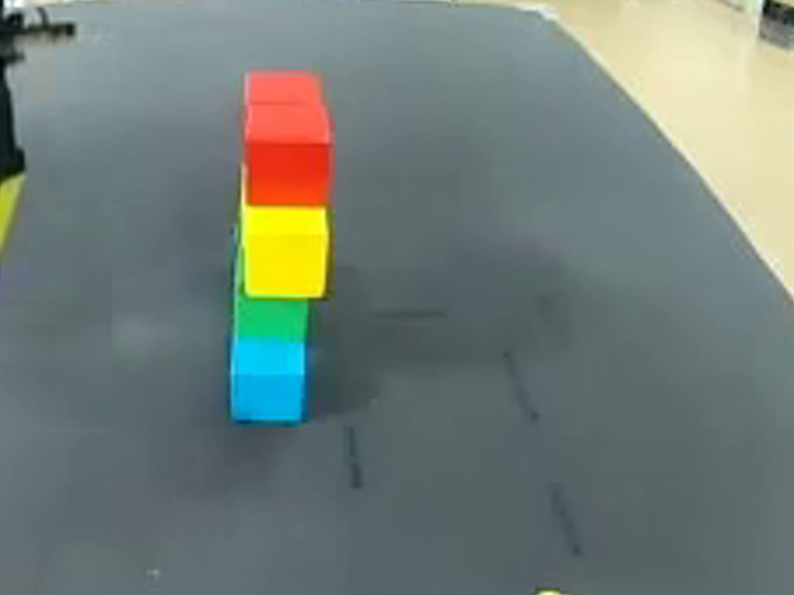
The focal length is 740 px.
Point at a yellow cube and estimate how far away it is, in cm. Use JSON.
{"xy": [285, 239], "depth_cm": 26.7}
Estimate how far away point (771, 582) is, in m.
0.252
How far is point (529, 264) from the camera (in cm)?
40.3
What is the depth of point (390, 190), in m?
0.453
